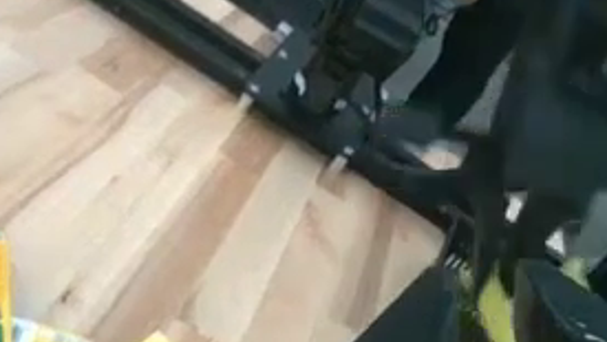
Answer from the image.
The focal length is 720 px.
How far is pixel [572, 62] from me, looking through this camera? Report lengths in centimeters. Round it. 35 centimeters.
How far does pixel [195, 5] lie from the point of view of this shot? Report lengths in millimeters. 807 millimeters.
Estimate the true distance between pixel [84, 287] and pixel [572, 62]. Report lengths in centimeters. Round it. 31 centimeters.
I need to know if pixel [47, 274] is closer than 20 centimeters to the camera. No.
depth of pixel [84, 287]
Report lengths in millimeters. 450 millimeters.
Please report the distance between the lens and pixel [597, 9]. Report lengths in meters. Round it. 0.33 meters.
